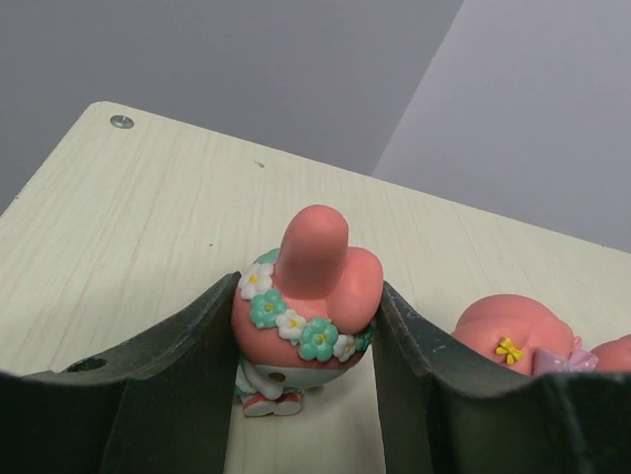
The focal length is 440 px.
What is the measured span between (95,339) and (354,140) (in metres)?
0.582

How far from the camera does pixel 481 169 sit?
25.59 inches

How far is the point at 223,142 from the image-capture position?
260 mm

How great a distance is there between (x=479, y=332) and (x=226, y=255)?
110 mm

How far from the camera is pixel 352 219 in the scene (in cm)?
24.8

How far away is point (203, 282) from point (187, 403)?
9.6cm

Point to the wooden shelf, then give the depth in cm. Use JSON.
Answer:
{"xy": [141, 213], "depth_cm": 19.4}

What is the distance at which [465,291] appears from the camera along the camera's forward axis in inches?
9.27

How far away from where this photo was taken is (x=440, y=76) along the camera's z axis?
2.132 ft

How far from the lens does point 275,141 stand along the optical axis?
552mm

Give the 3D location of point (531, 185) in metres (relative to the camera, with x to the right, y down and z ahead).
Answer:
(0.309, -0.073, 0.608)

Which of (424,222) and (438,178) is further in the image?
(438,178)

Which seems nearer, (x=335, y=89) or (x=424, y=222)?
(x=424, y=222)

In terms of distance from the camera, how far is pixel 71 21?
322 mm

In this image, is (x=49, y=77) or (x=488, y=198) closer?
(x=49, y=77)

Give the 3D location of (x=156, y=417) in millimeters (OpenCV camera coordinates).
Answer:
(-25, 29, 70)

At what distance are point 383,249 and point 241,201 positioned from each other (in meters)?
0.080

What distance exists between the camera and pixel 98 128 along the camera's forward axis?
228 millimetres
